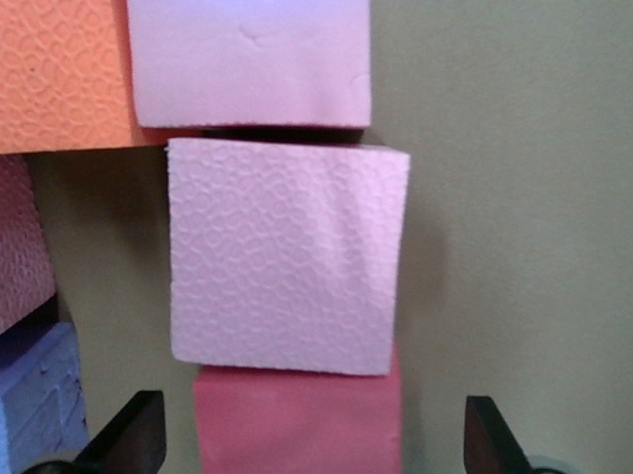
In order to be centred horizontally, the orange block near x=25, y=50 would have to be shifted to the right.
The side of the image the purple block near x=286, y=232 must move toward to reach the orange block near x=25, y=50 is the left.
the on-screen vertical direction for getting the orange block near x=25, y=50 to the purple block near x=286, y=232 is down
